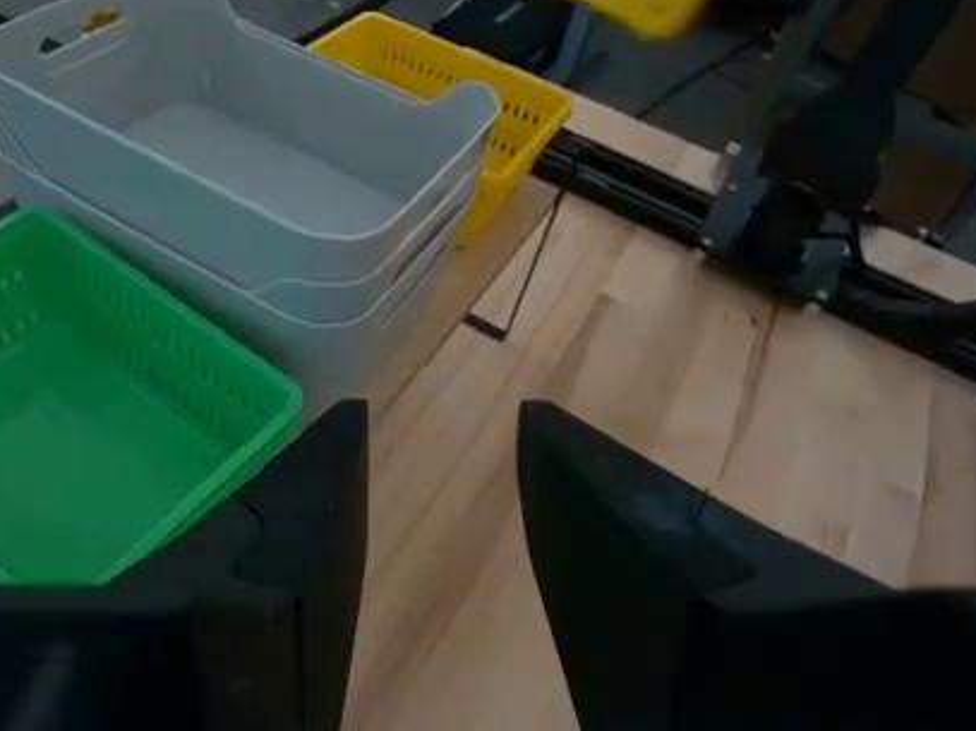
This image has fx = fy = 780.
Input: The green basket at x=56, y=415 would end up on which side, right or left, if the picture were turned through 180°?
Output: Right.
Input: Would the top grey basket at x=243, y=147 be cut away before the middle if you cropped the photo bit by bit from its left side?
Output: Yes.
